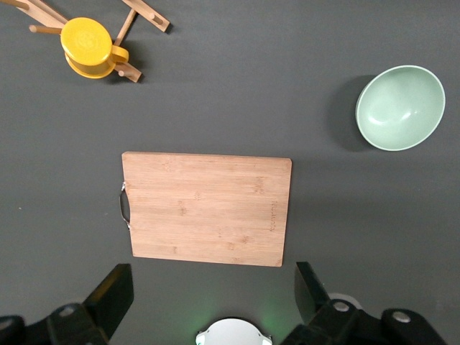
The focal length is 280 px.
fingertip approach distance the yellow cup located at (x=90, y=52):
260 mm
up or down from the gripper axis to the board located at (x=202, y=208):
Down
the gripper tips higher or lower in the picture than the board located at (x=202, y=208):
Lower
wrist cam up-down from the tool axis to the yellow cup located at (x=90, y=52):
Up 221 mm
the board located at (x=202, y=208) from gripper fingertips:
407 mm
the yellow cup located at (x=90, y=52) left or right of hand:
Left
